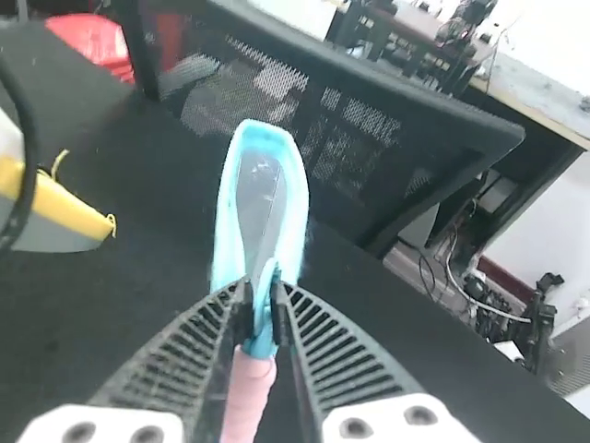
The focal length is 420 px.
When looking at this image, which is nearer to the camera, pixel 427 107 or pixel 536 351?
pixel 427 107

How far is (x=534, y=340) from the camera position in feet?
3.705

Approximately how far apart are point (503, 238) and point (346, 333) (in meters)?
1.424

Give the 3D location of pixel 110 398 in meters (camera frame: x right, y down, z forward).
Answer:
(-0.035, 0.035, 0.081)

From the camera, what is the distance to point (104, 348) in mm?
314

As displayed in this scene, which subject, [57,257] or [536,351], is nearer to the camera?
[57,257]

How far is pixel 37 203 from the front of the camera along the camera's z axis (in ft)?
0.406

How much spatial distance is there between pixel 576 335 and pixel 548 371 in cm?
11.6

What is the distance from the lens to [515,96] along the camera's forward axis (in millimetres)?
1053

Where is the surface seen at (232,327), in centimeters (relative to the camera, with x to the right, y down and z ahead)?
(-1.6, 3.0, 11.5)

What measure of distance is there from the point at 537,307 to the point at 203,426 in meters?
1.367

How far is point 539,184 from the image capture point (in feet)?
3.965

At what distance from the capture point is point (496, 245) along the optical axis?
4.528 feet

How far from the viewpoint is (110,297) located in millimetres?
343

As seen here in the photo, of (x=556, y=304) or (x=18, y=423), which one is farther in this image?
(x=556, y=304)

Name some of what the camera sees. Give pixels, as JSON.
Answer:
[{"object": "mesh chair", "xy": [369, 138]}]

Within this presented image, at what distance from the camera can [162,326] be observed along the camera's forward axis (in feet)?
1.113

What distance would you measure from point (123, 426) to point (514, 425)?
0.413 meters
